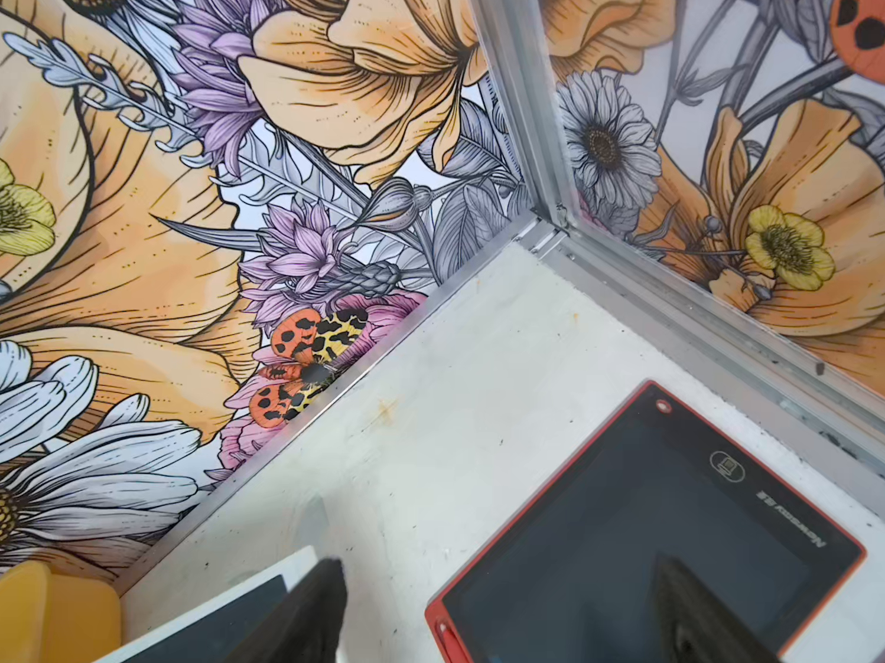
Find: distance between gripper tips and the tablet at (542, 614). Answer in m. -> 0.197 m
